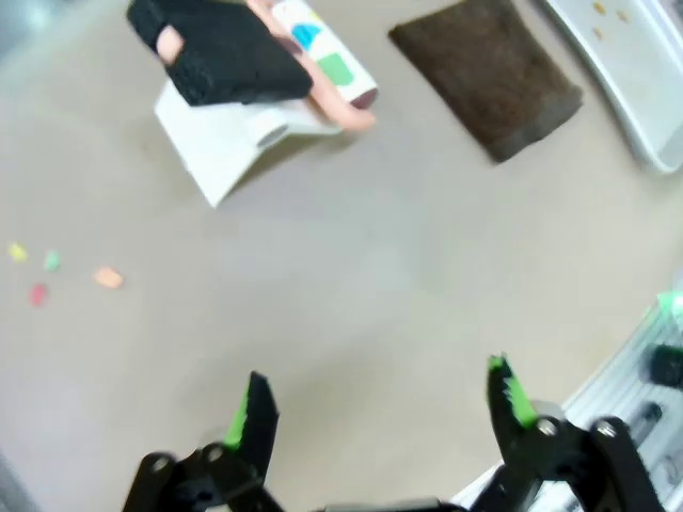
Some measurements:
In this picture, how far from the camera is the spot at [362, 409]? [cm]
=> ~31 centimeters.
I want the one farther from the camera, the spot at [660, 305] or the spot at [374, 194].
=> The spot at [660, 305].
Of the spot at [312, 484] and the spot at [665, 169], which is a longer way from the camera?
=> The spot at [665, 169].
